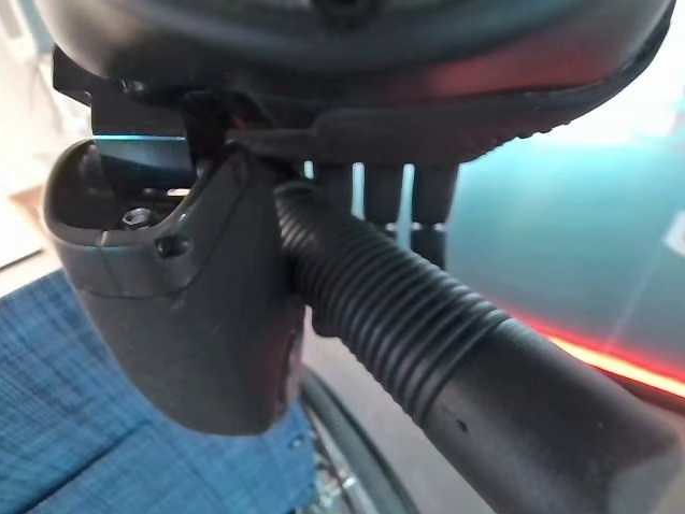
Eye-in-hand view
Q: What is the depth value of pixel (113,219)? Tell me briefly.
A: I'd say 6.3 cm.
Q: please estimate depth for pixel (113,196)
Tell me briefly.
A: It's roughly 6.5 cm from the lens.
Q: What's the camera depth reading for pixel (146,339)? Tell me briefly.
A: Around 6.9 cm.
Q: How much is the distance from pixel (322,291) to pixel (253,100)? Tell me briefly.
A: My estimate is 4.4 cm.
Q: What is the distance between the camera and pixel (429,383)? Tell me briefly.
A: 6.4 cm from the camera.
Q: Give the depth of pixel (253,100) relative to the camera. Tell me briefly.
A: I'd say 6.1 cm.
Q: Measure pixel (113,219) to pixel (146,339), straight line. Tell me briefly.
A: About 2.5 cm.
